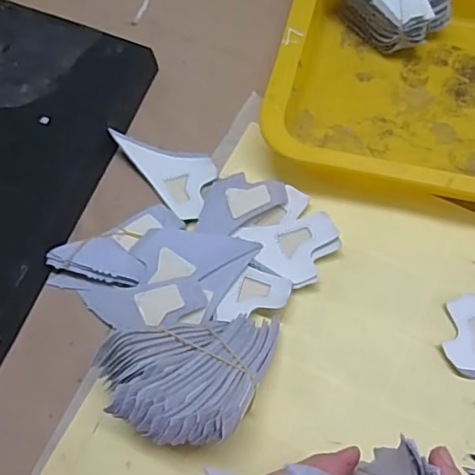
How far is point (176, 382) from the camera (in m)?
0.298
